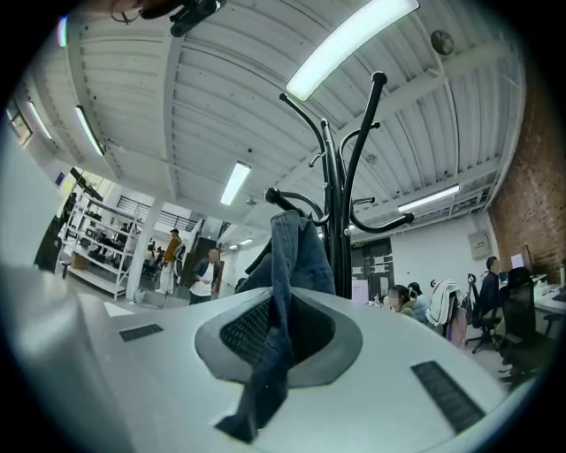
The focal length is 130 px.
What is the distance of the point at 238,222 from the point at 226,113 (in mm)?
3073

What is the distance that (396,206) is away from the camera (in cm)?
230.7

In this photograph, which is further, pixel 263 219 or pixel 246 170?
pixel 263 219

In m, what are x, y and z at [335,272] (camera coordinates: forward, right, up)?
(0.196, 0.082, -0.076)

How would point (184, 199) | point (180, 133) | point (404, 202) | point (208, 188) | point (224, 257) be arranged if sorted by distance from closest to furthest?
1. point (180, 133)
2. point (404, 202)
3. point (208, 188)
4. point (184, 199)
5. point (224, 257)

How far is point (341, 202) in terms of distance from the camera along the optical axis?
23.3 cm

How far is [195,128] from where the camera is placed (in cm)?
144.1

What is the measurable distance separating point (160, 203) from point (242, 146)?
9.798 ft

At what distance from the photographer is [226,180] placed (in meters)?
2.54

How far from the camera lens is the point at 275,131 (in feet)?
4.95

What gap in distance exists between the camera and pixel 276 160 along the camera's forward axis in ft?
6.47

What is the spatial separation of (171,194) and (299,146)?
11.835ft

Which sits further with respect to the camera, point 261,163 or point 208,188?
point 208,188

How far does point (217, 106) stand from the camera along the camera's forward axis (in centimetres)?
118.7

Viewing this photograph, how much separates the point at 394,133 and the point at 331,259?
204.4cm

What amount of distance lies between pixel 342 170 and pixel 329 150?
67 millimetres

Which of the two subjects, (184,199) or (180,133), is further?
(184,199)

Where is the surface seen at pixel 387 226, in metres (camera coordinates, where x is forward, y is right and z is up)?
(0.194, 0.177, -0.005)

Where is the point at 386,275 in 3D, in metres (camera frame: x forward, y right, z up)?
(3.239, 3.068, -1.540)

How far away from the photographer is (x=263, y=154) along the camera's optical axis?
187.5 centimetres

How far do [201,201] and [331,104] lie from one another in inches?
145.55

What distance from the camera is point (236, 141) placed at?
166.8 cm

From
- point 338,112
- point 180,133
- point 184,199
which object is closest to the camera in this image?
point 338,112
